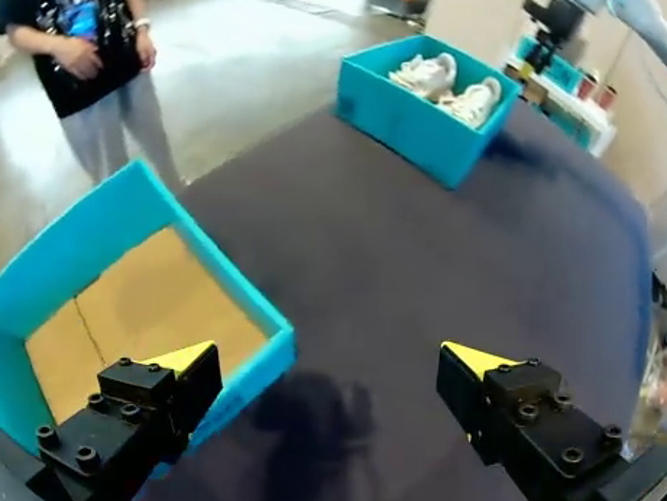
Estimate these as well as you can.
Query: Estimate the distance from the camera to the shoe-filled box at pixel (427, 110).
Result: 18.2 inches
Query: distance from camera to pixel (366, 478)?
Result: 11.7 inches
Query: Estimate the distance from the camera to pixel (469, 209).
Result: 20.8 inches
Query: Please report the distance between the lens and pixel (589, 252).
Result: 20.3 inches
